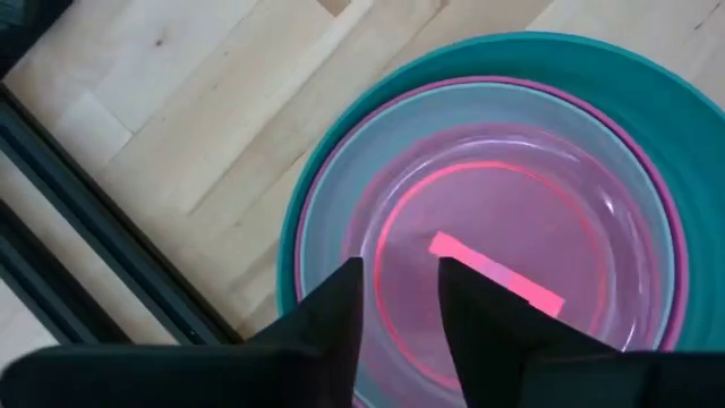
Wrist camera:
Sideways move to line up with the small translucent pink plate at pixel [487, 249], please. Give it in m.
right 0.057 m
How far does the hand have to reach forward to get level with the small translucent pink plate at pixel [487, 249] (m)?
approx. 0.088 m
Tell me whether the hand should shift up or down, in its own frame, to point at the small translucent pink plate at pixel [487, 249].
down
